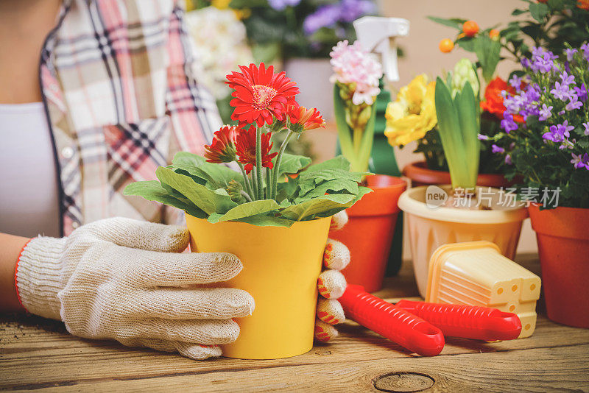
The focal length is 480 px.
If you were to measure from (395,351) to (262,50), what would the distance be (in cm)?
135

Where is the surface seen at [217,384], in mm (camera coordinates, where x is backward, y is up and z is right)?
(-437, -170, -69)

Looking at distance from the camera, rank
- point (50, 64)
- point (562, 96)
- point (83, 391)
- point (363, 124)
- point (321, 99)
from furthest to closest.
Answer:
point (321, 99), point (50, 64), point (363, 124), point (562, 96), point (83, 391)

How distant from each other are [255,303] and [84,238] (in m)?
0.20

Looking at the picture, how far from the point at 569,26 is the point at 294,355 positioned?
636 millimetres

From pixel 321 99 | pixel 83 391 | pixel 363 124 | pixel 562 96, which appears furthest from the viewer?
pixel 321 99

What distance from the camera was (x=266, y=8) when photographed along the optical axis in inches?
67.2

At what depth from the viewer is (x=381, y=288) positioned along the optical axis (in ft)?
2.38

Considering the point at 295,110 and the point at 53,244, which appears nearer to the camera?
the point at 295,110

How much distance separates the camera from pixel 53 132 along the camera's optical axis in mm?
858

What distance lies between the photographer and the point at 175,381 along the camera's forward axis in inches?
17.3

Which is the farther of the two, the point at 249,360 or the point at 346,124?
the point at 346,124

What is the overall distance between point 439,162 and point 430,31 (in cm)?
105

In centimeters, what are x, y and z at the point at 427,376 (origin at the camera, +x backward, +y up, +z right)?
(-46, -17, 13)

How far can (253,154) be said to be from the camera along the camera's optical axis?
1.42 feet

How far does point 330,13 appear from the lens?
160cm

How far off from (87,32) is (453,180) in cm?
76

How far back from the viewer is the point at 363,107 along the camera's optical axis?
2.20ft

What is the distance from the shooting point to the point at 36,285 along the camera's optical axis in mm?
540

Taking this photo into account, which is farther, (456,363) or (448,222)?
(448,222)

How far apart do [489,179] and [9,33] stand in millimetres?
862

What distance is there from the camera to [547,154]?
0.56 metres

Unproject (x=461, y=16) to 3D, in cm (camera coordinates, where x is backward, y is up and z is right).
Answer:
(-161, 60, 56)
